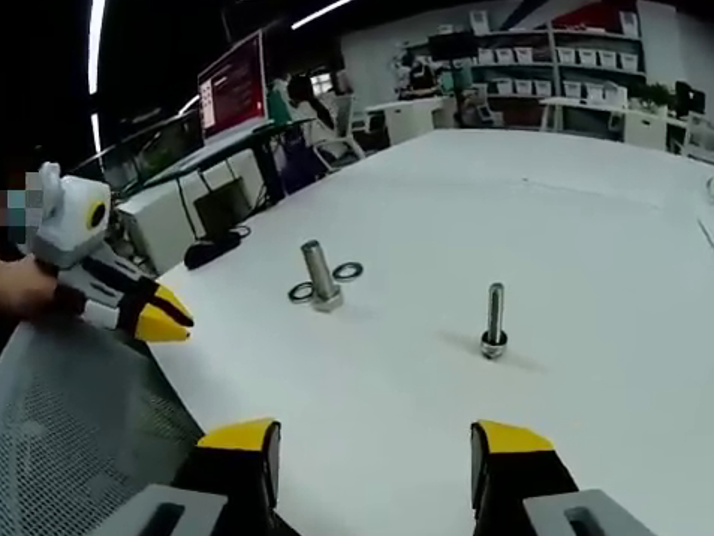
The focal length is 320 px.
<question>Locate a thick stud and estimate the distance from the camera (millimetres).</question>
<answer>x=318, y=276, 303 millimeters</answer>
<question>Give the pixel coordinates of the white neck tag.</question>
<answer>The camera can't see the white neck tag from here.</answer>
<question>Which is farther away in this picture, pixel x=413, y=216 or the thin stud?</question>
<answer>pixel x=413, y=216</answer>
